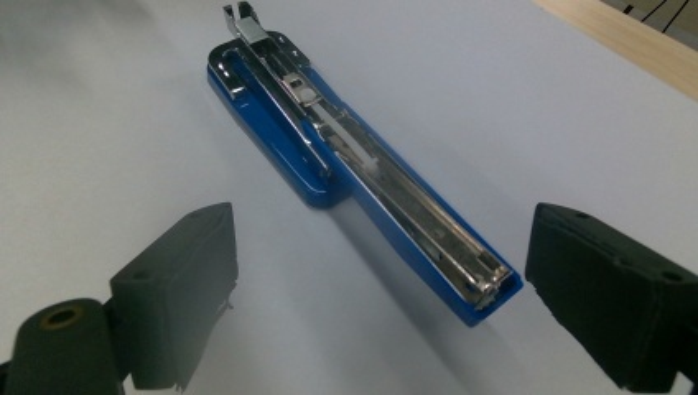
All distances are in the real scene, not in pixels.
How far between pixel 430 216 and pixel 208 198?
0.112m

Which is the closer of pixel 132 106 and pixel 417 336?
pixel 417 336

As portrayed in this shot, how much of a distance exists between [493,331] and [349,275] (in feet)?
0.212

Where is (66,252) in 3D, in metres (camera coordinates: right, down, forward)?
(-0.129, 0.025, 0.163)

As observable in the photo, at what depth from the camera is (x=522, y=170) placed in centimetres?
19.6

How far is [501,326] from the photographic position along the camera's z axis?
0.150m

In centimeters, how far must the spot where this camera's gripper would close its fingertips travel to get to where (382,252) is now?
5.8

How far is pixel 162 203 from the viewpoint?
17.9 cm

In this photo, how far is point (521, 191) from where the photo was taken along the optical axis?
0.188 meters

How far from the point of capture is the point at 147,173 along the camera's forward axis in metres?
0.188

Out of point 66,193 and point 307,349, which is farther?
point 66,193

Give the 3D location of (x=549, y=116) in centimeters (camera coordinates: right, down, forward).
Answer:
(12.5, -5.1, 22.0)

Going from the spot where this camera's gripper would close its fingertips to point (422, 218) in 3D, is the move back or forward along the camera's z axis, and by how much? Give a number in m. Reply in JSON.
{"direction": "forward", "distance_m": 0.025}

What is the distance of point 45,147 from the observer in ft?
0.644

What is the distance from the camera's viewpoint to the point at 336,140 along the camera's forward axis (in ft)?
0.536

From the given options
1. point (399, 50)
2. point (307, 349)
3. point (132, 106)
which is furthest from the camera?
point (399, 50)

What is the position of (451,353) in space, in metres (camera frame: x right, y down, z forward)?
(0.042, 0.063, 0.144)

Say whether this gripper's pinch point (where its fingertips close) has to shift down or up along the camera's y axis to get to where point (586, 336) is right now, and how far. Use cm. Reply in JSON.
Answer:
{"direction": "down", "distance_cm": 2.2}

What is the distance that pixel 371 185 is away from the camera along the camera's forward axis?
14.8 cm

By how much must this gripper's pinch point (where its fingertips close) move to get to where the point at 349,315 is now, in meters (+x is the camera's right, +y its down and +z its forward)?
(-0.008, 0.041, 0.039)

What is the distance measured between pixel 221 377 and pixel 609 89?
0.924 ft

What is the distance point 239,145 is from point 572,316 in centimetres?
17.4

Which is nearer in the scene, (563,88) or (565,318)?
(565,318)

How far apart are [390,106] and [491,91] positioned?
0.068 m

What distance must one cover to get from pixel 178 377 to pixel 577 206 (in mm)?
194

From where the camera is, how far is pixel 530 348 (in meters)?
0.146

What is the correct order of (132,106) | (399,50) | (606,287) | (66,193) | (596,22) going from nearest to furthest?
(606,287) → (66,193) → (132,106) → (399,50) → (596,22)
